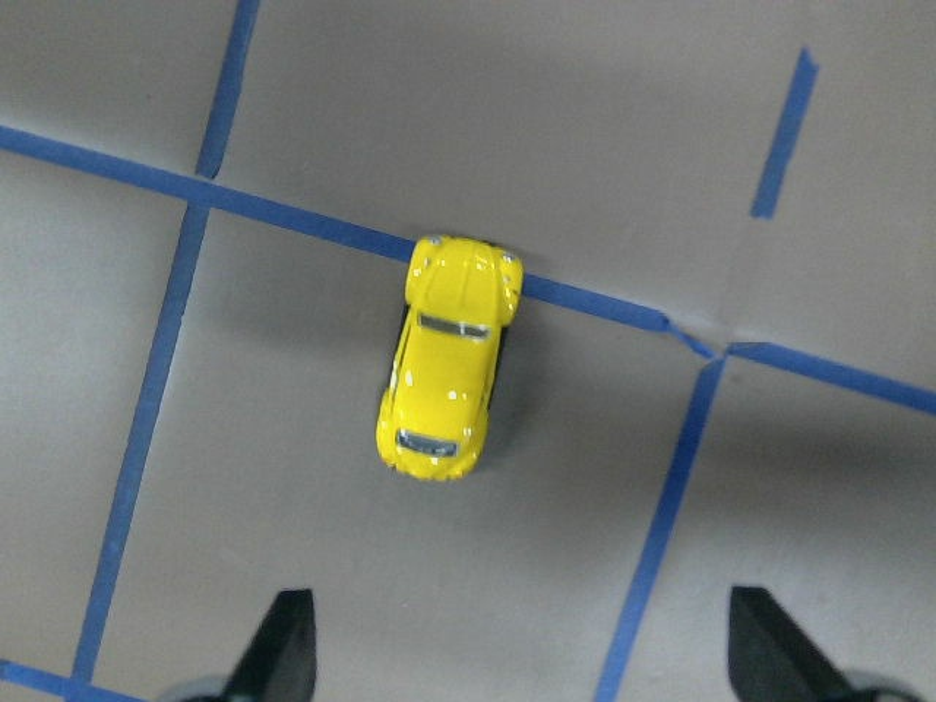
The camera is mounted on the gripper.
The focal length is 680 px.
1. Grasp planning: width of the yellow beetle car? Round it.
Approximately 4 centimetres
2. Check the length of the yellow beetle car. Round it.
Approximately 10 centimetres
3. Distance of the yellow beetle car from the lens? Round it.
Approximately 28 centimetres
